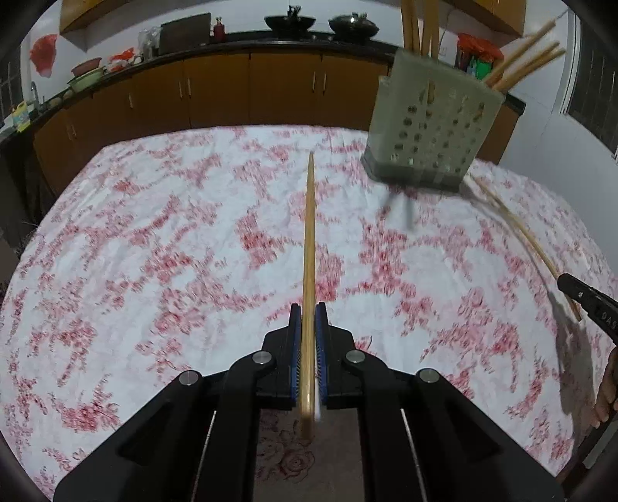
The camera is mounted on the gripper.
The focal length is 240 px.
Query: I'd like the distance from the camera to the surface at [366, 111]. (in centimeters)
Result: 118.9 cm
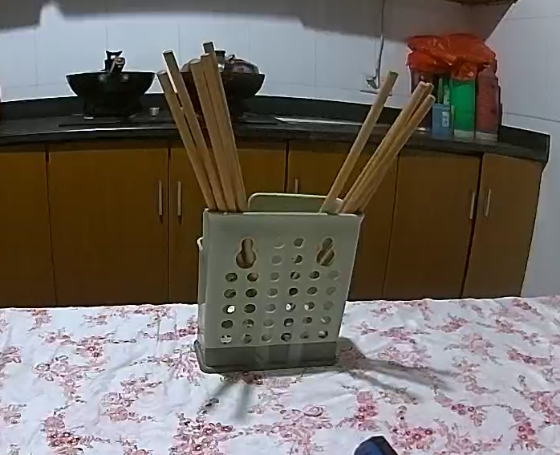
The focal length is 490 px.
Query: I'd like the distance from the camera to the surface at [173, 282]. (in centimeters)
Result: 159.5 cm
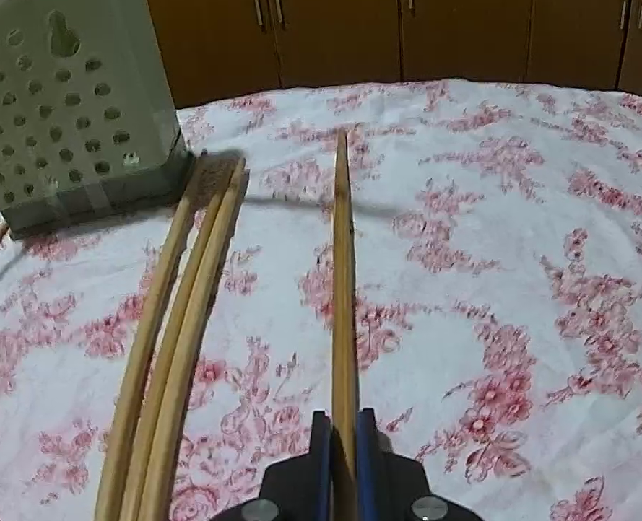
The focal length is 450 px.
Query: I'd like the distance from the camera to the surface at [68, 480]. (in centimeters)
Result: 12.2 cm
